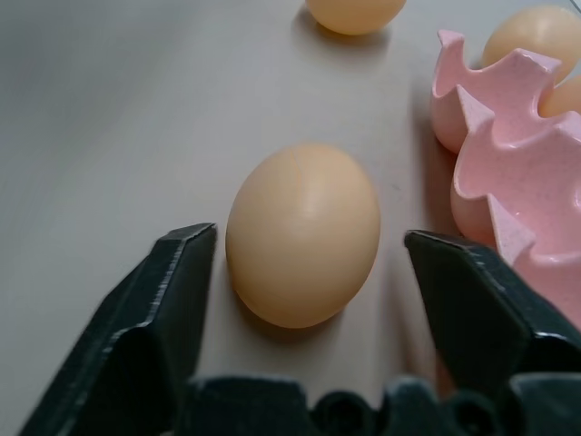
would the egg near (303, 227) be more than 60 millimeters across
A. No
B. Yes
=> A. No
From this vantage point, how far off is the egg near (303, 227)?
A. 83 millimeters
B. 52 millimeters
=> A. 83 millimeters
